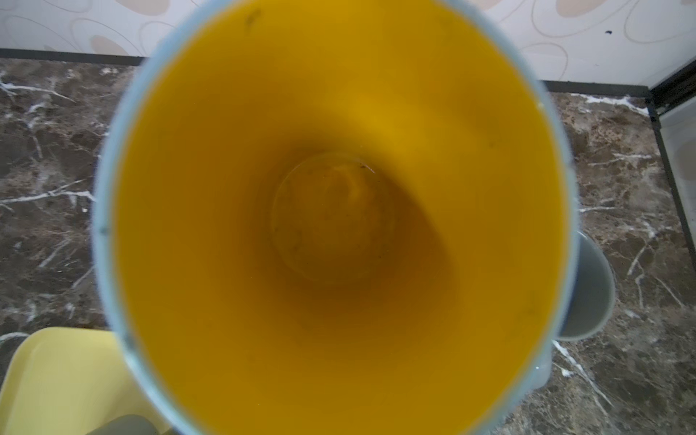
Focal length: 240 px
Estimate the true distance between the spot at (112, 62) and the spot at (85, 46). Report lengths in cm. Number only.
7.3
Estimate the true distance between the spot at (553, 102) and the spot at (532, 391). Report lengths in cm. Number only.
34.9
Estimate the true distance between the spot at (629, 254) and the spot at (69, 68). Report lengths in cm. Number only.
81.3
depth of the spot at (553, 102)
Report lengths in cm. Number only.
34.4
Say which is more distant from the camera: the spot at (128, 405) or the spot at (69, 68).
spot at (69, 68)
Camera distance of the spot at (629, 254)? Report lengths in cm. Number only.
28.5
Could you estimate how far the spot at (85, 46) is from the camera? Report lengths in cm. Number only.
40.2
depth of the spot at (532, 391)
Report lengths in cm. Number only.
25.1
